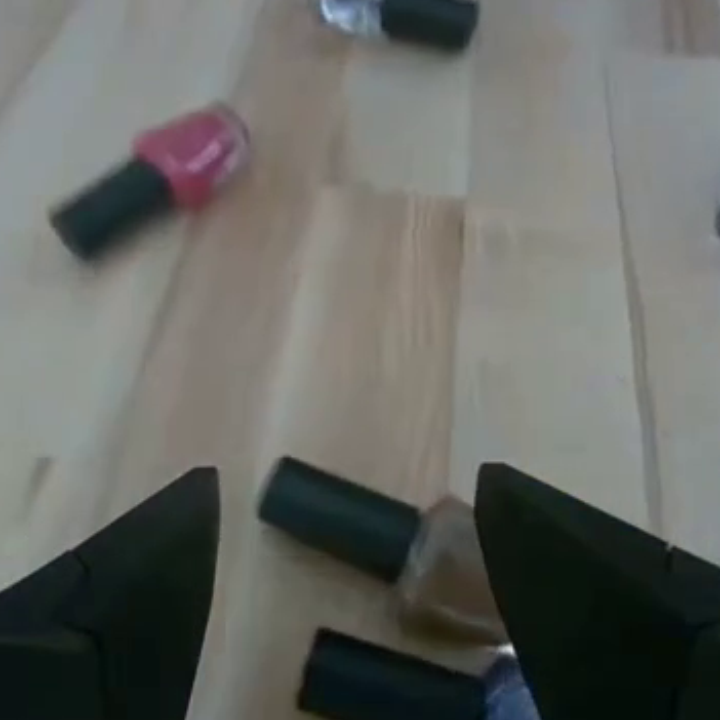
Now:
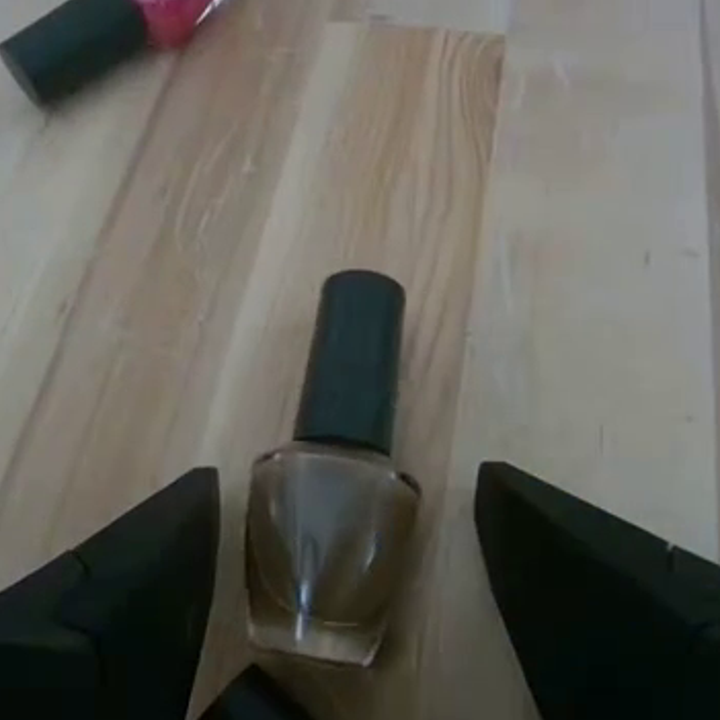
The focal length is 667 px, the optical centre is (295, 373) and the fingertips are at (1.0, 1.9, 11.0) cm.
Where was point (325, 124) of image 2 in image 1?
[323, 274]
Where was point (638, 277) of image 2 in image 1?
[582, 401]
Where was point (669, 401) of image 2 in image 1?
[613, 505]
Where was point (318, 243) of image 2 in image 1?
[323, 377]
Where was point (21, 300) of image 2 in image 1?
[77, 430]
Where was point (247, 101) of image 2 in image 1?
[258, 254]
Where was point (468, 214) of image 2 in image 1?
[444, 348]
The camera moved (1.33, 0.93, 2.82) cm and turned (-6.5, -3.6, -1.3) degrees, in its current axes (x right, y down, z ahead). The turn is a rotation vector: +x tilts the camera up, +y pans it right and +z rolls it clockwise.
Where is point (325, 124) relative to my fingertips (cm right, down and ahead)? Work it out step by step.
Match in image 1: (323, 274)
Lens distortion: small
Corrected for the turn = (323, 274) rotated by (6.5, 3.6, 1.3) degrees = (370, 195)
Shift in y = 195 - 124 = 71 px
Pixels from centre = 195 - 373 = -178 px
Depth = (focal length * move down - pixels from centre * move ahead) / shift = (667 * 0.93 - (-178) * 2.82) / 71 = (620.31 - (-501.96)) / 71 = 1122.27 / 71 = 15.8 cm
Right of the camera = (x - centre x) * depth / focal length = (325 - 295) * 15.8 / 667 = 0.7 cm
Down from the camera = (y - centre y) * depth / focal length = (124 - 373) * 15.8 / 667 = -5.9 cm
From the fingertips = (right, down, depth) - fingertips = (0.7, -5.9, 15.8) - (1.0, 1.9, 11.0) = (-0.3, -7.8, 4.8) cm
If I closed now, would that point be between the fingertips? no
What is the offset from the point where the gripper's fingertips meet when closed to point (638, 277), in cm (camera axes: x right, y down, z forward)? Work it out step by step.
Match in image 1: (582, 401)
Lens distortion: small
Corrected for the turn = (582, 401) rotated by (6.5, 3.6, 1.3) degrees = (634, 332)
Shift in y = 332 - 277 = 55 px
Pixels from centre = 332 - 373 = -41 px
Depth = (focal length * move down - pixels from centre * move ahead) / shift = (667 * 0.93 - (-41) * 2.82) / 55 = (620.31 - (-115.62)) / 55 = 735.93 / 55 = 13.4 cm
Right of the camera = (x - centre x) * depth / focal length = (638 - 295) * 13.4 / 667 = 6.9 cm
Down from the camera = (y - centre y) * depth / focal length = (277 - 373) * 13.4 / 667 = -1.9 cm
From the fingertips = (right, down, depth) - fingertips = (6.9, -1.9, 13.4) - (1.0, 1.9, 11.0) = (5.9, -3.8, 2.4) cm
If I closed now, would that point be between the fingertips? no
